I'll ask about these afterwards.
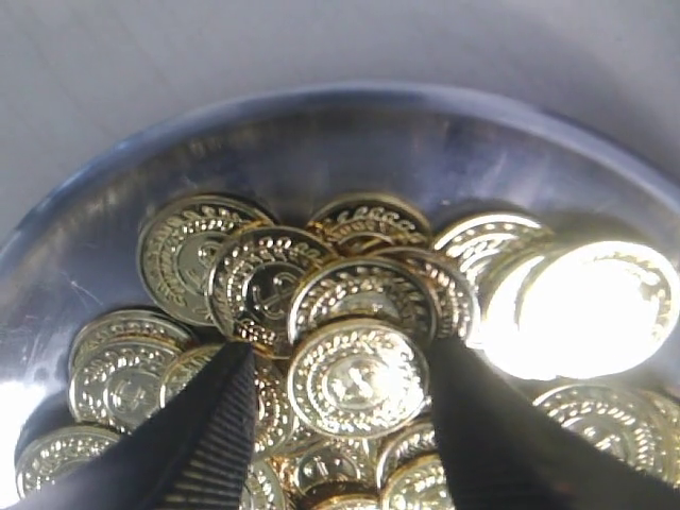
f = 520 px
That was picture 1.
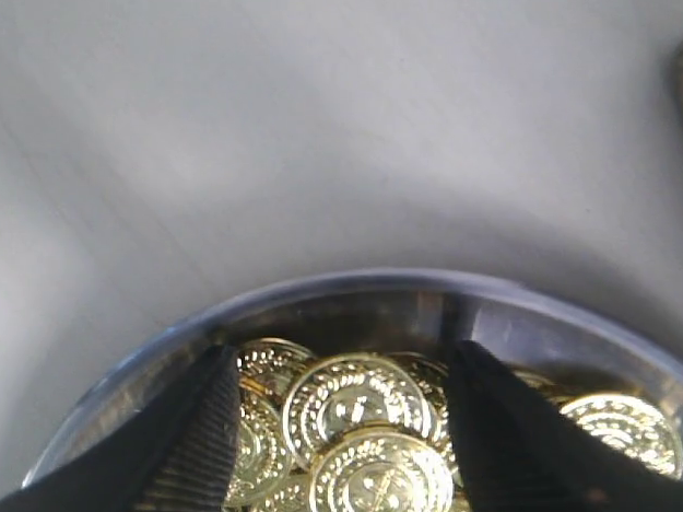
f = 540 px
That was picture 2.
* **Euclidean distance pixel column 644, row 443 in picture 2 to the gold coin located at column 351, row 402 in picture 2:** 7 centimetres
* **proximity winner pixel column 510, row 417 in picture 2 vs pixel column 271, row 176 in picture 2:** Pixel column 510, row 417 in picture 2
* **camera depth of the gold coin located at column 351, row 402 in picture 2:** 12 centimetres
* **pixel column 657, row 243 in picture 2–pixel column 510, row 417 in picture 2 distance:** 7 centimetres
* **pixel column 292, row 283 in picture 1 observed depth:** 11 centimetres
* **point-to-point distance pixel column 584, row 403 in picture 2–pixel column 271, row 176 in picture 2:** 9 centimetres
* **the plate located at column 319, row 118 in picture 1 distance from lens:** 10 centimetres
